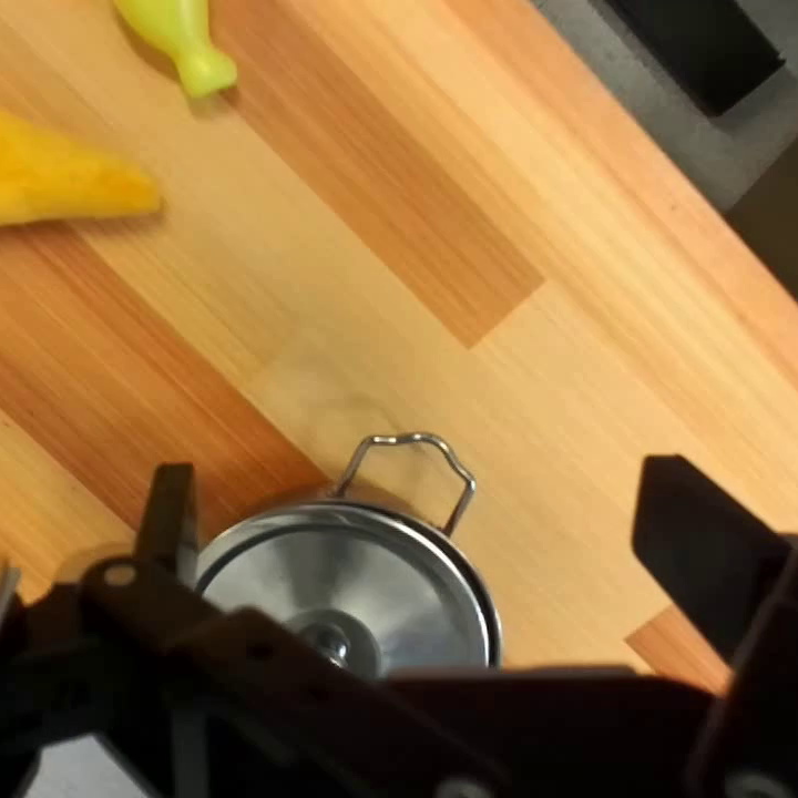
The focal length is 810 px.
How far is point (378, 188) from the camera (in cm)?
24.6
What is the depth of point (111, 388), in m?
0.267
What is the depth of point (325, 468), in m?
0.269
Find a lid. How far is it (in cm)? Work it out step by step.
Location: (353, 572)
Opposite edges: (238, 524), (498, 651)
Span in pixels = √((498 − 238)² + (651 − 524)²) = 289 px
Real span ≈ 8.7 cm
Distance from the camera = focal length × real span ÷ span in pixels = 810 × 8.7 ÷ 289 = 24.4 cm
